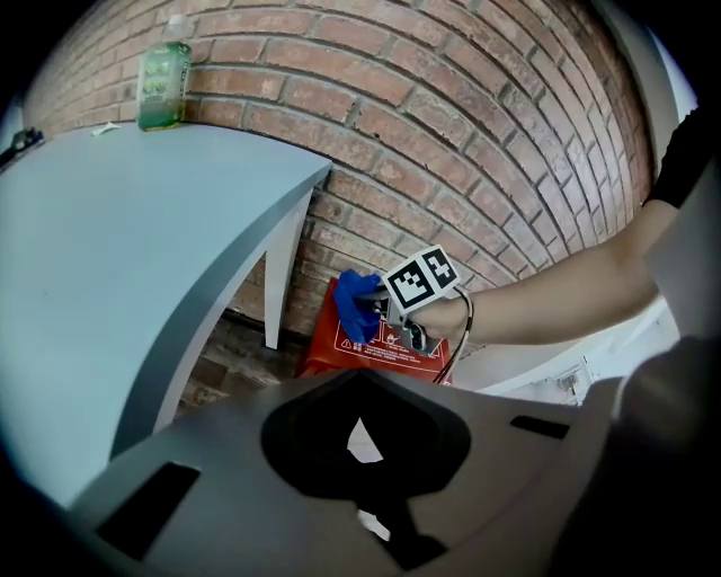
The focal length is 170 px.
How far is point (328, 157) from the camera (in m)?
0.25
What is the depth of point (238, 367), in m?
0.61
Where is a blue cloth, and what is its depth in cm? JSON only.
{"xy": [355, 301], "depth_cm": 33.4}
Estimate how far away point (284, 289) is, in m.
0.39
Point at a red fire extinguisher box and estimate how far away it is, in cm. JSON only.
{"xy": [347, 344], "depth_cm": 31.3}
